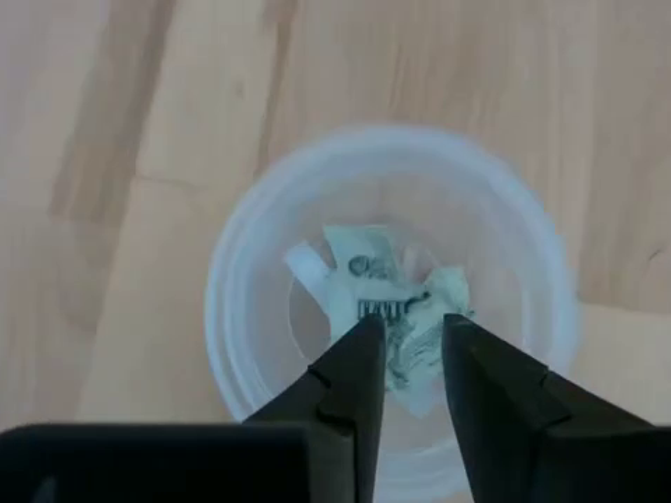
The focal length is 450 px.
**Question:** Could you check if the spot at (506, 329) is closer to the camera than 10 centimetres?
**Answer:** no

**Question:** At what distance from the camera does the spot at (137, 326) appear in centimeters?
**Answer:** 17.2 centimetres

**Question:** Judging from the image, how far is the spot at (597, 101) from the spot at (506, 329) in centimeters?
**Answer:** 11.3 centimetres

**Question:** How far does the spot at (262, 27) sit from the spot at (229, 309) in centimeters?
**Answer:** 12.7 centimetres

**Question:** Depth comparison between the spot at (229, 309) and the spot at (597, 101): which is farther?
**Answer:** the spot at (597, 101)

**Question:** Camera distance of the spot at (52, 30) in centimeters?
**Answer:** 18.4 centimetres

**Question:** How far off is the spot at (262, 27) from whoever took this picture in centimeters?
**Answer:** 19.0 centimetres

